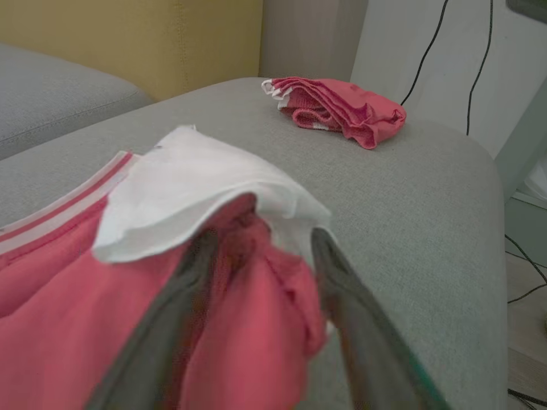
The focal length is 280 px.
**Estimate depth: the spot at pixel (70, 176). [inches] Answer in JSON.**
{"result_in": 9.6}

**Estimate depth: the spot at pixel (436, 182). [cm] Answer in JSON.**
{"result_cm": 30.0}

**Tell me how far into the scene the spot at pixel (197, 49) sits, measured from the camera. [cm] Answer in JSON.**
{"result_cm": 57.3}

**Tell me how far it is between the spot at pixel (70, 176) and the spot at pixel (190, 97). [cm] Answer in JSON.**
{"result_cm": 25.1}

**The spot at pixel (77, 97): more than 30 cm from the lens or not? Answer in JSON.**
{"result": true}

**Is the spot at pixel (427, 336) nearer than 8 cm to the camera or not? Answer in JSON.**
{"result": false}

